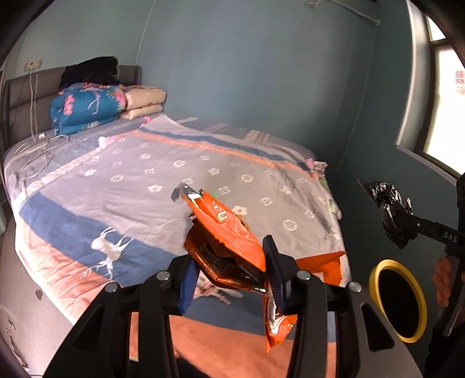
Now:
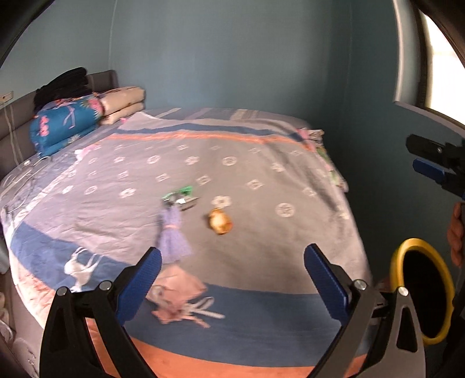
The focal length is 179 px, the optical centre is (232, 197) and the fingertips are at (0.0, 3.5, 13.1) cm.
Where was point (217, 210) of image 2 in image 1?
[236, 217]
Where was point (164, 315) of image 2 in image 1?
[196, 291]
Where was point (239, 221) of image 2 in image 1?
[253, 227]
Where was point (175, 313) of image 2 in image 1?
[205, 290]
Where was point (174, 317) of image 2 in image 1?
[204, 292]
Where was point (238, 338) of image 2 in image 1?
[252, 314]
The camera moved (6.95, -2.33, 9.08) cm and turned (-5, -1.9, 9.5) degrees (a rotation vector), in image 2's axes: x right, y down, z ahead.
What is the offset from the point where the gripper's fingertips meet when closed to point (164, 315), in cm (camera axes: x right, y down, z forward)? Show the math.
Same point in image 1: (196, 291)
Lens distortion: too large to triangulate
Depth by eye ≈ 20.1 cm
Right of the camera ≈ -9.7 cm
Down from the camera ≈ 16.9 cm
Offset = (right, down, depth) − fingertips = (-9.7, 16.9, 20.1) − (0.0, 3.5, 13.1) = (-9.7, 13.4, 7.0) cm
If I closed now, would that point be between the fingertips? no
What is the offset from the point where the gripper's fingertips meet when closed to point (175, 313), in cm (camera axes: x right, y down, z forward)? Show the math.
Same point in image 1: (205, 290)
Lens distortion: too large to triangulate
Depth by eye ≈ 20.6 cm
Right of the camera ≈ -8.1 cm
Down from the camera ≈ 16.5 cm
Offset = (right, down, depth) − fingertips = (-8.1, 16.5, 20.6) − (0.0, 3.5, 13.1) = (-8.1, 13.0, 7.5) cm
If I closed now, would that point be between the fingertips? no
